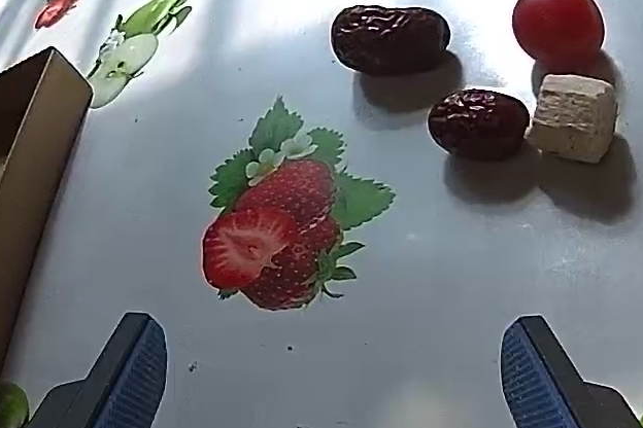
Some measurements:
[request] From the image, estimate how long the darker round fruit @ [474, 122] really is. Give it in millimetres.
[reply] I'd put the darker round fruit @ [474, 122] at 31 millimetres.
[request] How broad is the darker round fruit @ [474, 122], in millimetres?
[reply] It measures about 21 millimetres.
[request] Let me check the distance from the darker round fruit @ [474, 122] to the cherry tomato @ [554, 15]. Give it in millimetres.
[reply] It's about 45 millimetres.
